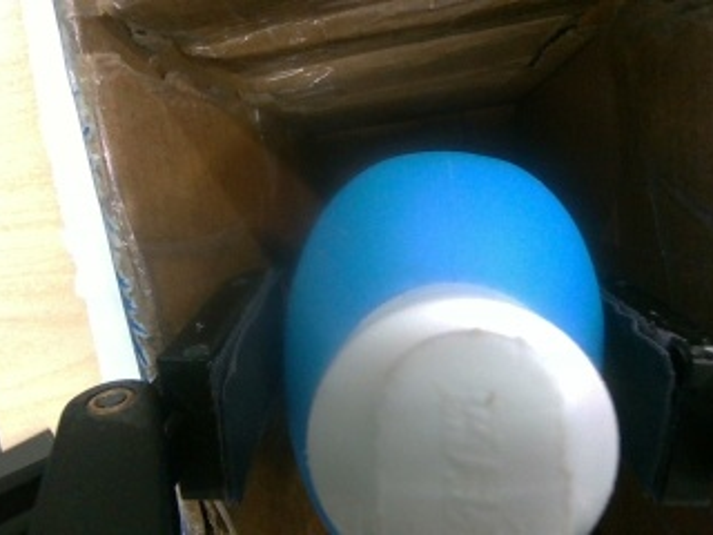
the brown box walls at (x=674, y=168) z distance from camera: 9.2 cm
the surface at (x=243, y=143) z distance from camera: 12.9 cm
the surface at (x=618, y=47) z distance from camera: 10.8 cm
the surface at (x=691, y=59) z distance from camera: 8.3 cm
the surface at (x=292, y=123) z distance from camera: 18.1 cm
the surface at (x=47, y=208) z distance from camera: 27.0 cm
